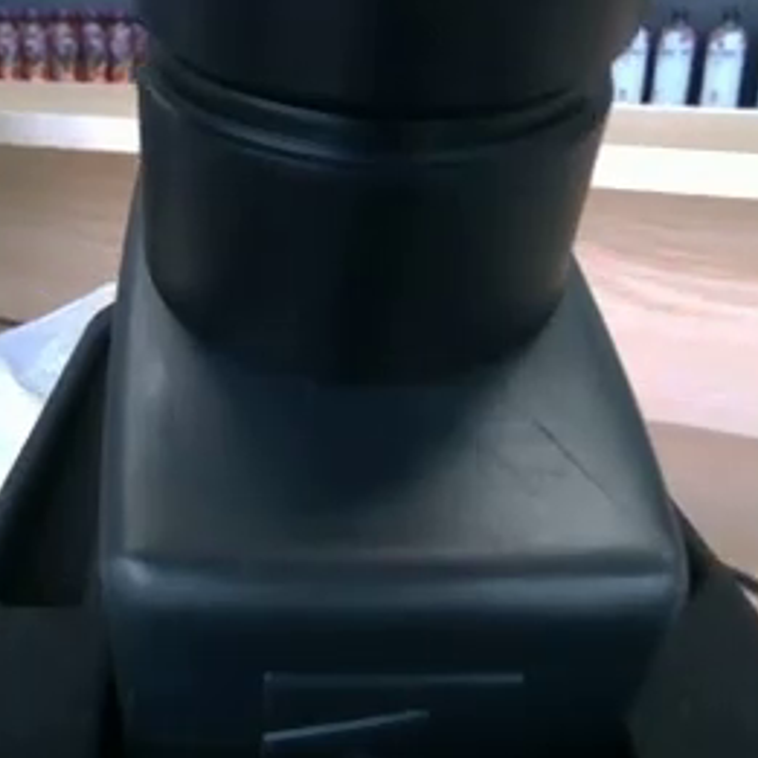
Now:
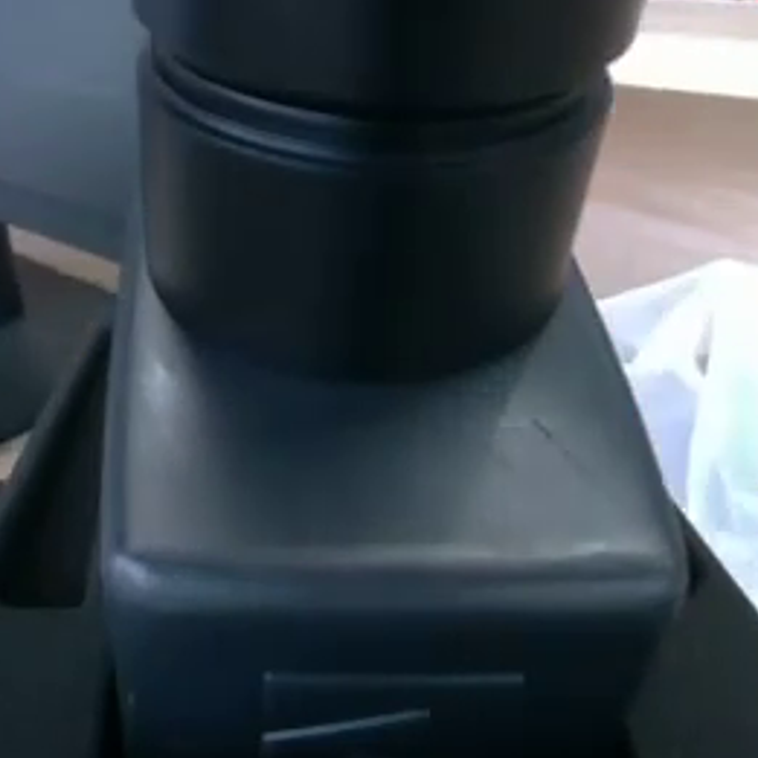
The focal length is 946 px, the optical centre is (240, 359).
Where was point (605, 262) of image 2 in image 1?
hidden
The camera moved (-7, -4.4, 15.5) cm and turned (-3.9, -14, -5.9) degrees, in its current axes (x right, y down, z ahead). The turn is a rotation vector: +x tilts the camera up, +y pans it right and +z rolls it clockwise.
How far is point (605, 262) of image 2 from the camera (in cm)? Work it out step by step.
Same point in image 1: hidden, so can't triangulate
Depth by eye ~ 47.4 cm
